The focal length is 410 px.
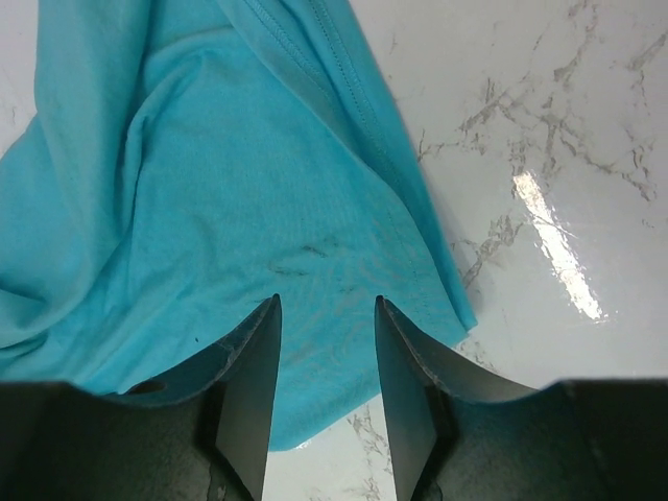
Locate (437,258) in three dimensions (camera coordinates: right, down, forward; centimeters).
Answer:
(5.2, 0.3, 20.0)

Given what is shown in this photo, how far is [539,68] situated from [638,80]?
3.8cm

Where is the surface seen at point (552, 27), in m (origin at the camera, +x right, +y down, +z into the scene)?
(0.093, -0.094, 0.170)

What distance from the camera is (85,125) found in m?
0.23

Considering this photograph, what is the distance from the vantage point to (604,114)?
0.558 feet

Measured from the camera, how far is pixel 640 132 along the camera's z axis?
167mm

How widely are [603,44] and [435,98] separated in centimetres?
6.9

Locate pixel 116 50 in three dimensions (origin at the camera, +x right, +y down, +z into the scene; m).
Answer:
(-0.115, -0.107, 0.214)

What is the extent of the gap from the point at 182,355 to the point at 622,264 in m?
0.25

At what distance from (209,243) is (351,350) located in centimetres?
10.4

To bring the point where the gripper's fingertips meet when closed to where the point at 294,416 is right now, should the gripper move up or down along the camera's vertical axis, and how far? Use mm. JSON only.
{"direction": "down", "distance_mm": 80}

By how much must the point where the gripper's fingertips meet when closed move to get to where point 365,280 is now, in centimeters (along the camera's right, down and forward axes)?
(2.0, -0.6, 6.8)

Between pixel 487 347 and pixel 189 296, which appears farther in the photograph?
pixel 189 296

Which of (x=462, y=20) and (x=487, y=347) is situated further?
(x=487, y=347)

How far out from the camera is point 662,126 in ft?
0.54

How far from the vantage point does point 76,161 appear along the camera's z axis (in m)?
0.23

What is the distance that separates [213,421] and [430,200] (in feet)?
0.51

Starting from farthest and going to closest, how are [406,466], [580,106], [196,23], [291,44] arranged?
[196,23], [291,44], [580,106], [406,466]

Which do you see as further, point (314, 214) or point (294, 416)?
point (294, 416)

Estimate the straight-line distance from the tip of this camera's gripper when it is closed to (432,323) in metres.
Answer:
0.08

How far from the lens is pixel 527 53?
0.17m

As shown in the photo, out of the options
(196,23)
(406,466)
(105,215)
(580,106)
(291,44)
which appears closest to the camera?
(406,466)

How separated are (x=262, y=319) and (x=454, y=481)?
7.1 centimetres

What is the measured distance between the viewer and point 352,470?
9.67 inches

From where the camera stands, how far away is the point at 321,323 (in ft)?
0.76

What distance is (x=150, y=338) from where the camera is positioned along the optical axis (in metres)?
0.27

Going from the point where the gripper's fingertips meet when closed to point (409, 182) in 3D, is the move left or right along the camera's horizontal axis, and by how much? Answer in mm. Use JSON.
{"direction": "right", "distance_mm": 40}
